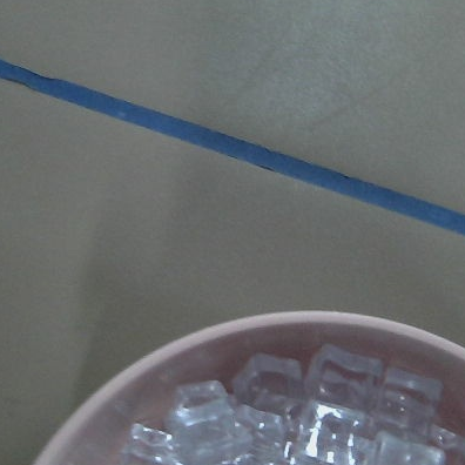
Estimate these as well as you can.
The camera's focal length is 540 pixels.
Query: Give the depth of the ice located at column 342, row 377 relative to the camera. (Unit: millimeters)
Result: 212 mm
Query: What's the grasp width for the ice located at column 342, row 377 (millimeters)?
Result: 27 mm
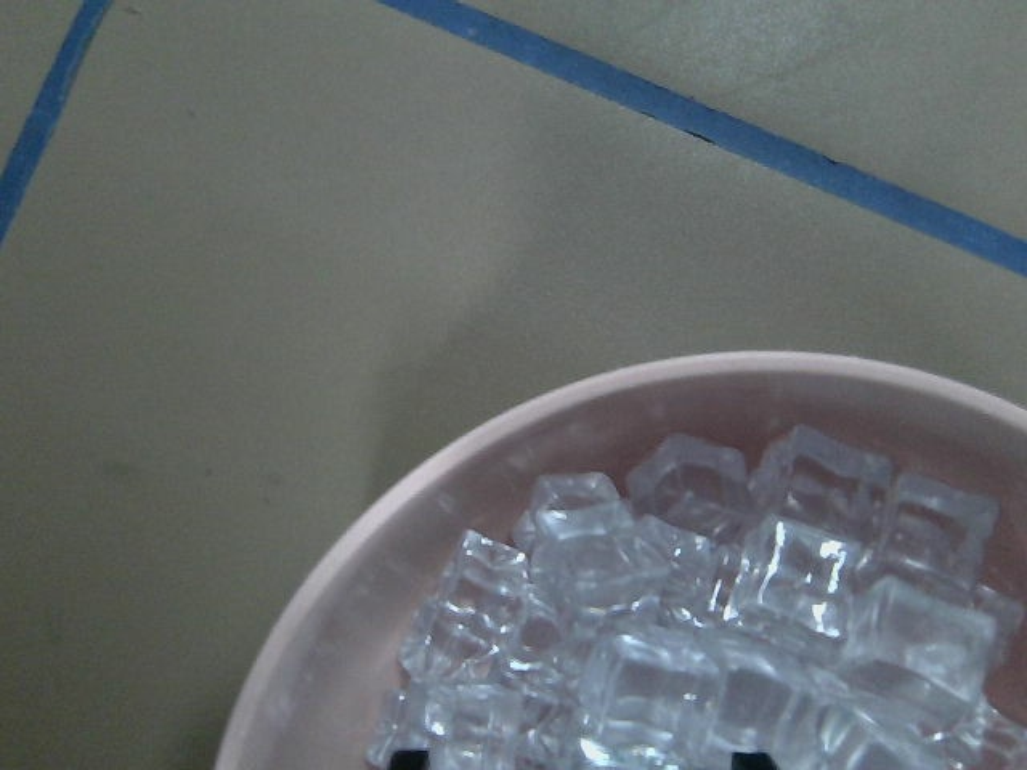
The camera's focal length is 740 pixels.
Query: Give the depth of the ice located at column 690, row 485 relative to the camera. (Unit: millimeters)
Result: 182 mm
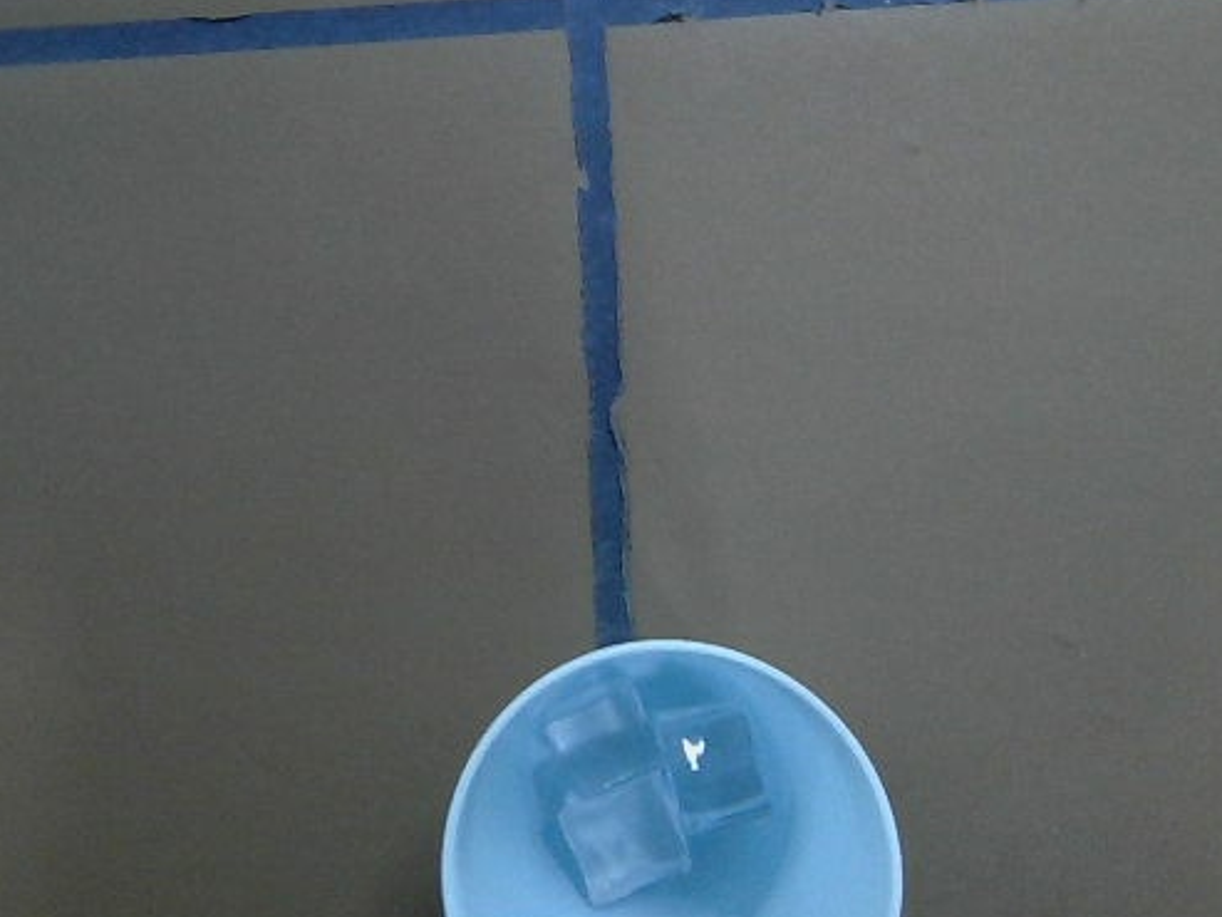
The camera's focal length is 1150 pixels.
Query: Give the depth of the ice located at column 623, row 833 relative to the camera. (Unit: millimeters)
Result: 260 mm
